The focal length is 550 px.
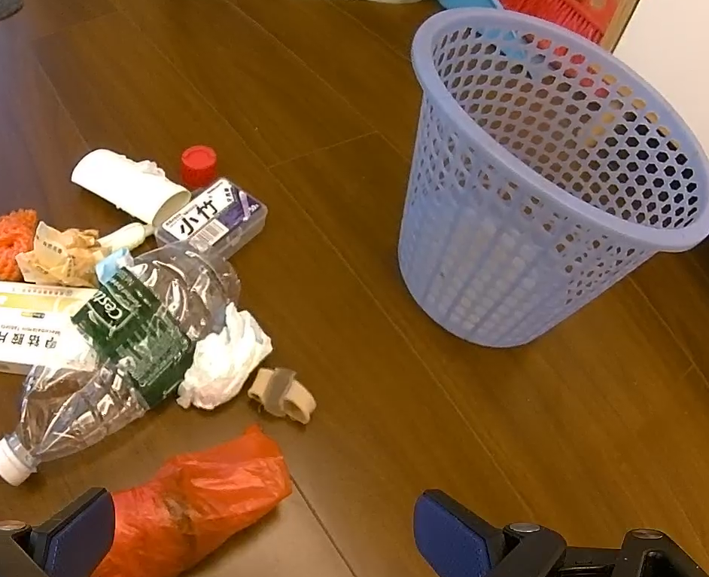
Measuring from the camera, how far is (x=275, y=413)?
0.377m

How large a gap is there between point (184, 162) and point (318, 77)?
0.732 ft

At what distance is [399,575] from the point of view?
337 millimetres

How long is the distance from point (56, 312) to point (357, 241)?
10.07 inches

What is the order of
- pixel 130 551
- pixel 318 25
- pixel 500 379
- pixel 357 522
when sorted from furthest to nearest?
1. pixel 318 25
2. pixel 500 379
3. pixel 357 522
4. pixel 130 551

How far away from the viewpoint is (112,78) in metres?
0.558

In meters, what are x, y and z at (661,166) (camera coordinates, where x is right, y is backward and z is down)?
(0.235, -0.369, -0.098)

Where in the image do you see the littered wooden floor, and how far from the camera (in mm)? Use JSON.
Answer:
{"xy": [415, 444], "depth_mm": 393}

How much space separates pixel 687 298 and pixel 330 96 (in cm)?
45.2

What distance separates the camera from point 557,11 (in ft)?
2.232

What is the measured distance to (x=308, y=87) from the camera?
594 millimetres

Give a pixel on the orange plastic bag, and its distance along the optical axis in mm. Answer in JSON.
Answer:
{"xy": [189, 511], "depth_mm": 289}

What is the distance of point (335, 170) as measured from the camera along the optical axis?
0.527 metres

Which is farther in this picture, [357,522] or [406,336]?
[406,336]

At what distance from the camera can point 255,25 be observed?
2.147 ft

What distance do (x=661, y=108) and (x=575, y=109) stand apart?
79mm

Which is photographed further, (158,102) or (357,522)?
(158,102)

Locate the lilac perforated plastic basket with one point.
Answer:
(551,180)

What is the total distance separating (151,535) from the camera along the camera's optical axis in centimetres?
27.6

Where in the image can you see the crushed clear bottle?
[121,361]

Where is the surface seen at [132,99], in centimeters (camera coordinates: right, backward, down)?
(-22.8, -54.2, -21.2)
